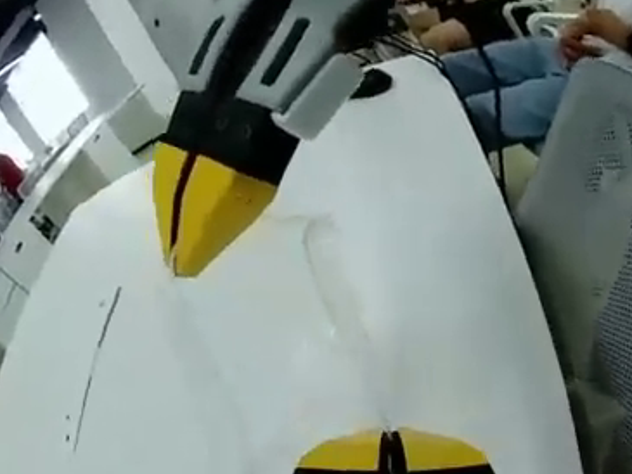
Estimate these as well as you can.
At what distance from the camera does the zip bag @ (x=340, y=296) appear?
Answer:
Approx. 13.5 inches.
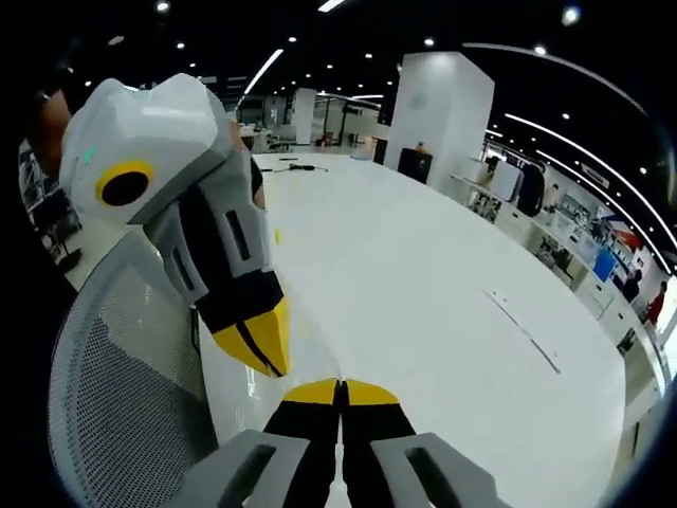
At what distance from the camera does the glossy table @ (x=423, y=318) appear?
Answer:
Approx. 14.5 inches.
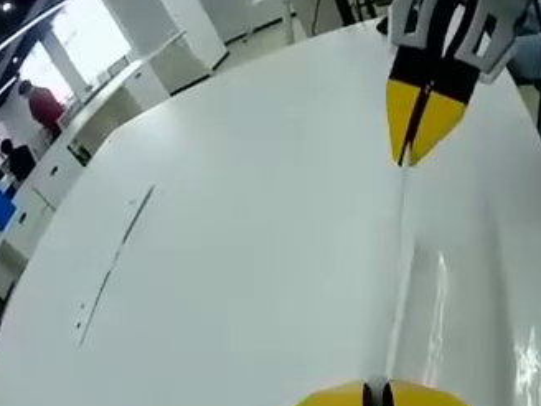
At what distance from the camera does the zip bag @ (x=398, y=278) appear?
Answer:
Approx. 9.7 inches.
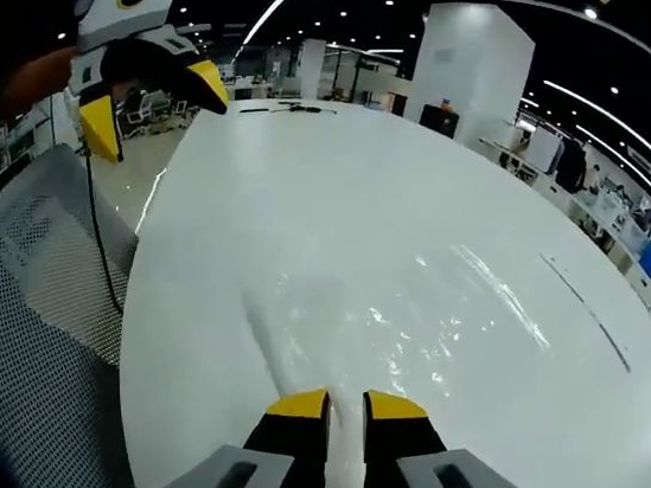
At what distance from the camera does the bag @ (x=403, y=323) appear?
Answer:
Approx. 7.4 inches.
